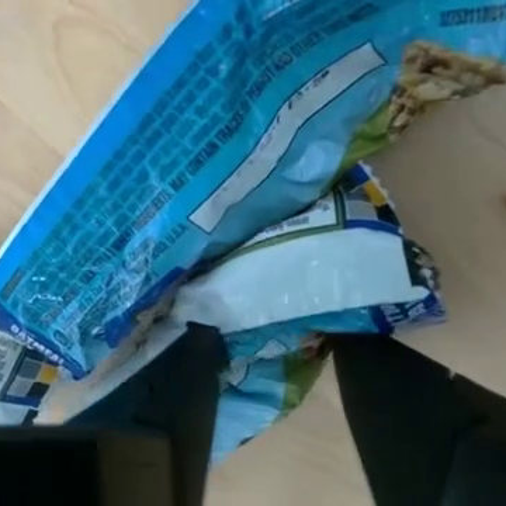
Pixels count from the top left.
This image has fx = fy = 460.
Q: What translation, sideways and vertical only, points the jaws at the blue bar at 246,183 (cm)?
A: Left 0.8cm and up 3.9cm
